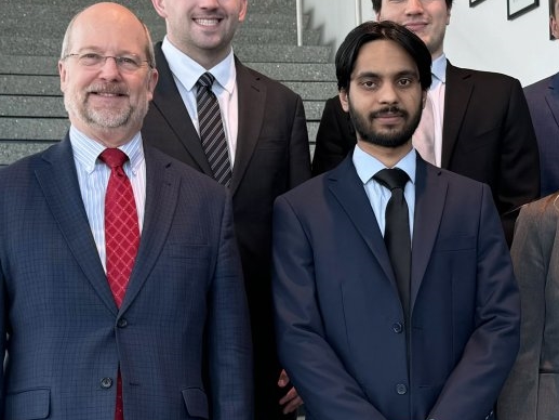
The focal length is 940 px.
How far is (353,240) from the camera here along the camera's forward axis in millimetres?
1986

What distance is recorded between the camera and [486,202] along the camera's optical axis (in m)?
2.03

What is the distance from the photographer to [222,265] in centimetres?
189

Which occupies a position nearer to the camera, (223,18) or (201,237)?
(201,237)

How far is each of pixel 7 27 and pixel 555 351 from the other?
524cm

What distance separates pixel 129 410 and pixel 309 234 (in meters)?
0.54

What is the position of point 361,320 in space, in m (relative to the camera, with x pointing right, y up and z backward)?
(0.17, -0.23, -1.93)

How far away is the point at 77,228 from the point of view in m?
1.80

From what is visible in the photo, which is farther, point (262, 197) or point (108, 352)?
point (262, 197)

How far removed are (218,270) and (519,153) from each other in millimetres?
850

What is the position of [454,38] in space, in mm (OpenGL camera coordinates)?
(1085, 1062, -5746)

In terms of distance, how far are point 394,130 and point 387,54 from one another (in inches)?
7.0

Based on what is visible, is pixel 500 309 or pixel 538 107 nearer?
pixel 500 309

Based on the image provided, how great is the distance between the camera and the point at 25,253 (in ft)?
5.81

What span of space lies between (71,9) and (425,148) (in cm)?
486

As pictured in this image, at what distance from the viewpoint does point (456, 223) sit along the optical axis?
1996 millimetres

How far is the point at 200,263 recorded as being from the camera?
6.09 ft

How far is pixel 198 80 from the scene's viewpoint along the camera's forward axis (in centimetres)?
229

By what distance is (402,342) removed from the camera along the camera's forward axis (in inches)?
75.4

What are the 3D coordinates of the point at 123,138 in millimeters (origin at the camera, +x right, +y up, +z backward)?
(-316, 146, -1912)

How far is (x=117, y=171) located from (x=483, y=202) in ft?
2.58
